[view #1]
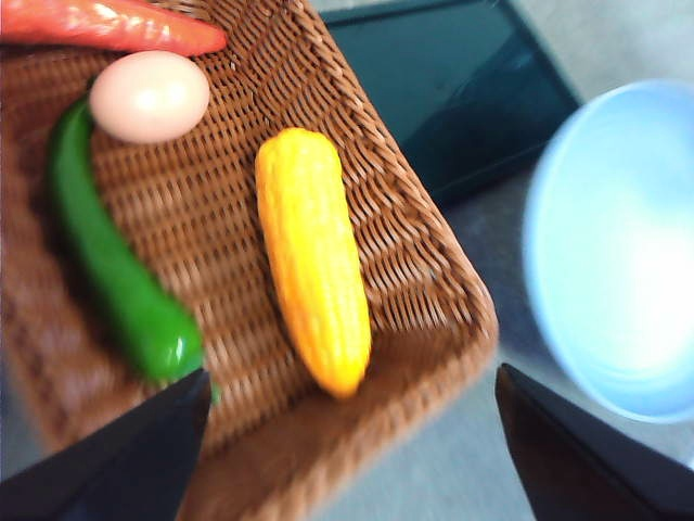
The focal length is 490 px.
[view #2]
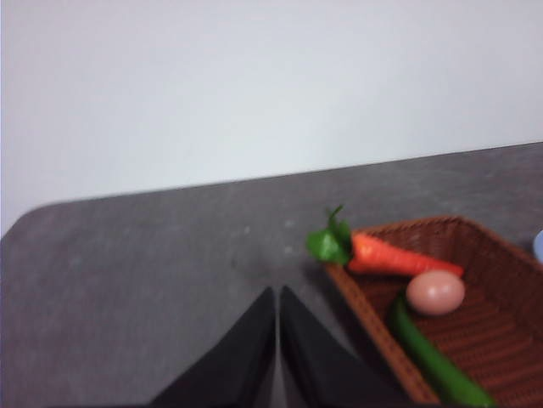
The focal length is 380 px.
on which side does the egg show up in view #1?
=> left
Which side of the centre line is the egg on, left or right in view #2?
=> right
